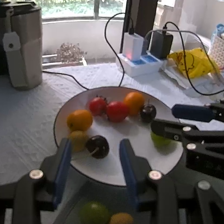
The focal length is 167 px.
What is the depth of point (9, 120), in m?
0.243
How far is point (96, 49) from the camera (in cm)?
184.3
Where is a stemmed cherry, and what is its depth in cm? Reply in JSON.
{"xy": [98, 146], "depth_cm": 18.7}
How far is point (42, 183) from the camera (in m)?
0.073
